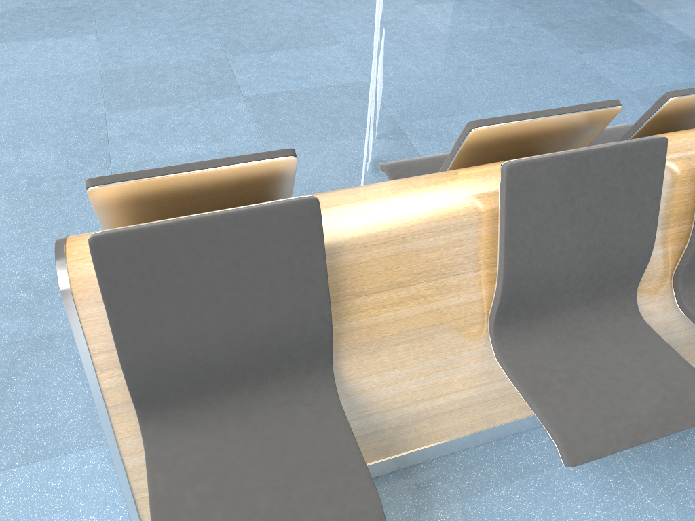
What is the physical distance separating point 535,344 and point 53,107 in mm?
2784

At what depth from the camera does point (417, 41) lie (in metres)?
3.99

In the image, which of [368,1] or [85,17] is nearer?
[85,17]

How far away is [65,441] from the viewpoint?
185cm

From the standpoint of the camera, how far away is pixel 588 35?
418 cm

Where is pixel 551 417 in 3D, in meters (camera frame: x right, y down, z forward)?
(0.52, 0.40, 1.53)

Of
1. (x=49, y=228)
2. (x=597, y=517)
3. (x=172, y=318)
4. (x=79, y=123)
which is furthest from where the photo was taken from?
(x=79, y=123)

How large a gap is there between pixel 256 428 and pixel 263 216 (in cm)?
54

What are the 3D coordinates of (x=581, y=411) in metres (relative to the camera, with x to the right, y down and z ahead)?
(0.60, 0.39, 1.54)

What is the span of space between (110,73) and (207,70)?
55cm

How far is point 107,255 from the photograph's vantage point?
1.24 m

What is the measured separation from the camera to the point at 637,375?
1.64m

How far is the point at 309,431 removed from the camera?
1.49 metres

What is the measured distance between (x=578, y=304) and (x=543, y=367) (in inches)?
9.2

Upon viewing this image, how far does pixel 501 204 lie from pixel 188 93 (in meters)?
2.39

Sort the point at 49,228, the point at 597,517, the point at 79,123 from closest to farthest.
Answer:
1. the point at 597,517
2. the point at 49,228
3. the point at 79,123

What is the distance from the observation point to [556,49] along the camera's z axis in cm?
400

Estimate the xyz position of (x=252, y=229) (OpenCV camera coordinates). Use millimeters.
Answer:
(-207, -67, 1315)

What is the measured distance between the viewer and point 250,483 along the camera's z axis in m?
1.38

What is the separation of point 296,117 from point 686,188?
203 centimetres

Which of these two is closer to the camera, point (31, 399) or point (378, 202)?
point (378, 202)

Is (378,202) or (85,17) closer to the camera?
(378,202)

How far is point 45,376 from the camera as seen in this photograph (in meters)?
2.02
